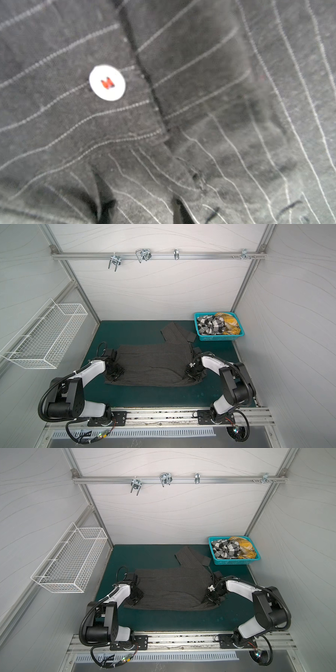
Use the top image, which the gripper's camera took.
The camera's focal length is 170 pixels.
Question: Required end-effector translation to the white button at (x=107, y=82)? Measure in inches. Return JSON. Use signs: + is right and down and forward.
Answer: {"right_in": -0.6, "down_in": -2.7, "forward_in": 0.3}

